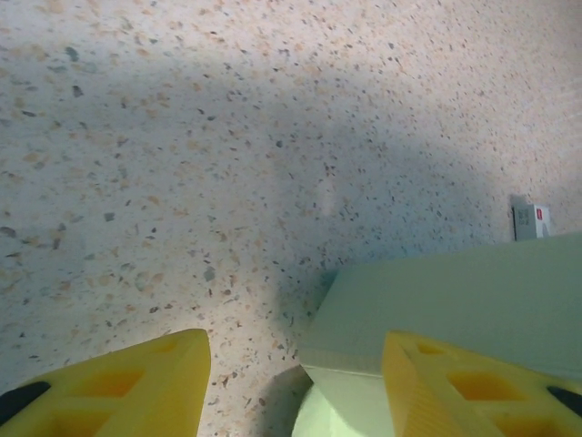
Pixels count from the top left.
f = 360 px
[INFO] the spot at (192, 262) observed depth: 12.6 centimetres
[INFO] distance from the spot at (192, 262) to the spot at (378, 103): 13.6 centimetres
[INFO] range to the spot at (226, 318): 13.2 centimetres
